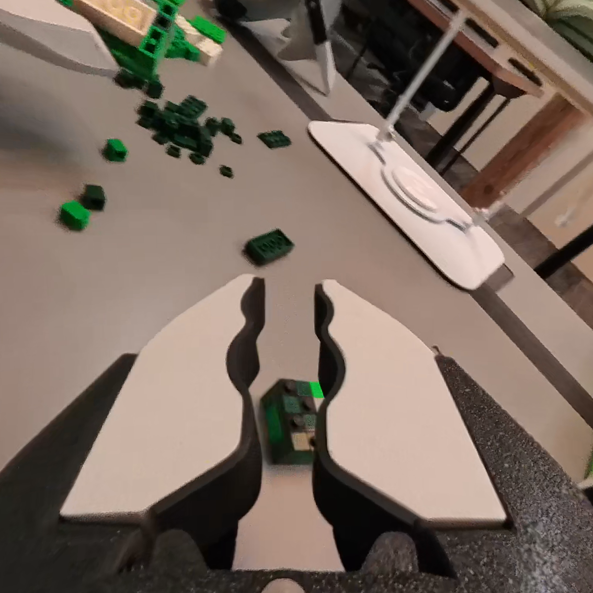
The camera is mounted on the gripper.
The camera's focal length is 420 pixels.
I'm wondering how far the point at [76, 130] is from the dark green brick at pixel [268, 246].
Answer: Straight-line distance, the dark green brick at pixel [268, 246] to the point at [76, 130]: 5.0 inches.
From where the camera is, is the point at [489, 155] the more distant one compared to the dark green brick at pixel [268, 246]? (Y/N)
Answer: Y
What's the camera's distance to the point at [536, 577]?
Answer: The range from the camera to the point at [536, 577] is 2.2 inches.
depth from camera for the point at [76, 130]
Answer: From the viewpoint of this photo, the point at [76, 130] is 9.5 inches away.
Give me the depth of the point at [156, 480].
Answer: The range from the camera to the point at [156, 480] is 2.6 inches.
